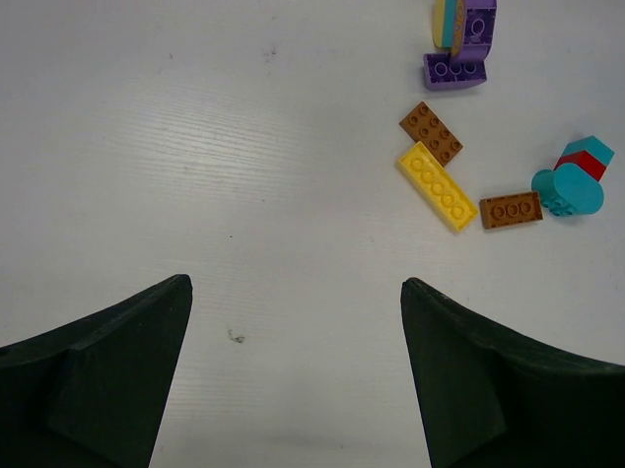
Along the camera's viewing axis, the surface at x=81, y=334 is 0.086 m out.
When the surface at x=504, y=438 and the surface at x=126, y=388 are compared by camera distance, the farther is the surface at x=126, y=388.
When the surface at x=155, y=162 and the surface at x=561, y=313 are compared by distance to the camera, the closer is the surface at x=155, y=162.
